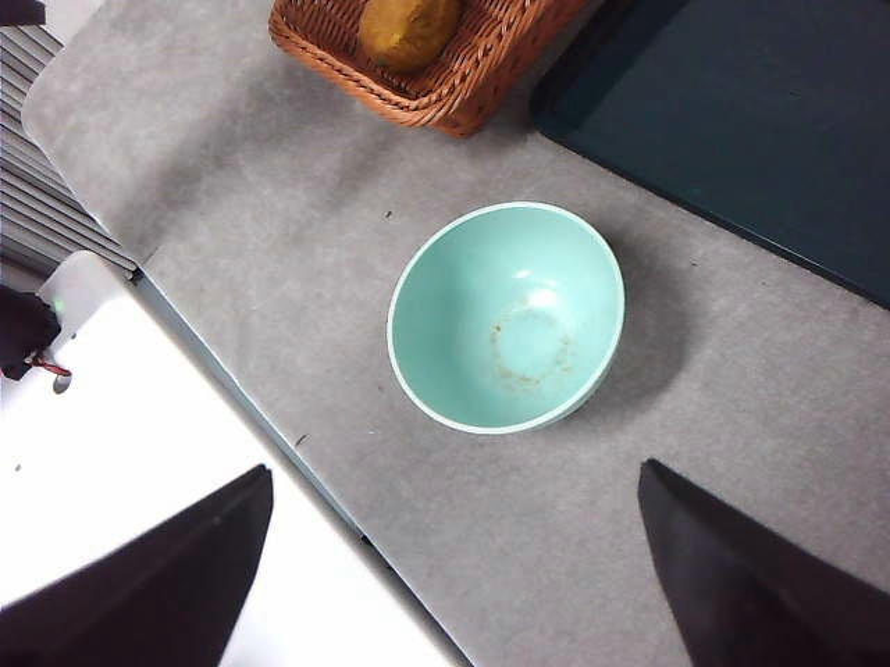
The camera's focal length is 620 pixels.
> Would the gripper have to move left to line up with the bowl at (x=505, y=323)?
Nope.
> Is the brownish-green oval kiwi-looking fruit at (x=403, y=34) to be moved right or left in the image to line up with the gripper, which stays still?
Right.
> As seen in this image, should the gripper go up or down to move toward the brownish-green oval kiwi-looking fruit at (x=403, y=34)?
Up.
